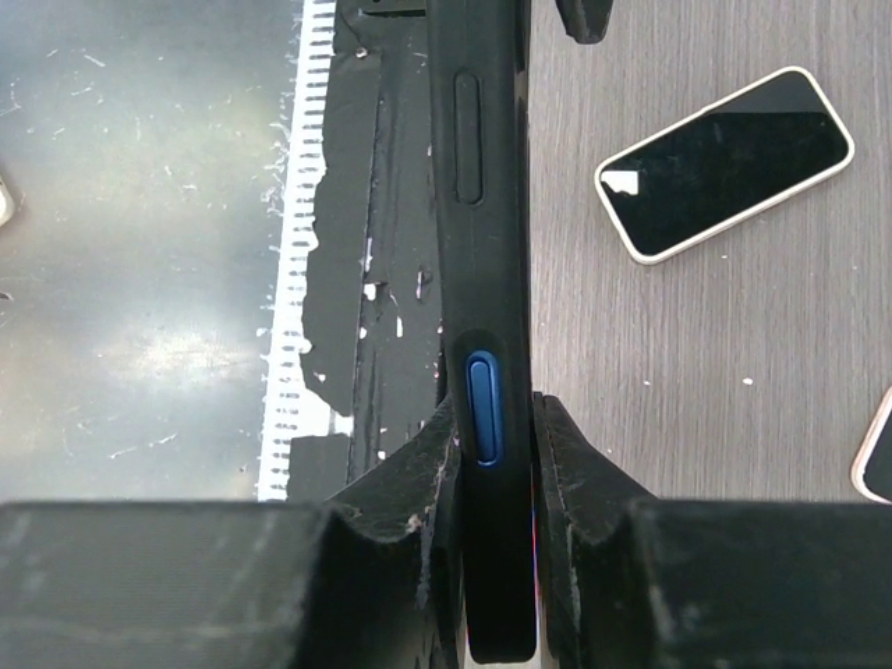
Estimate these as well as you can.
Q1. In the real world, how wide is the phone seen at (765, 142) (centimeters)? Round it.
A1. approx. 8 centimeters

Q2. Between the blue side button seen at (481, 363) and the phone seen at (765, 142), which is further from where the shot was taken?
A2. the phone

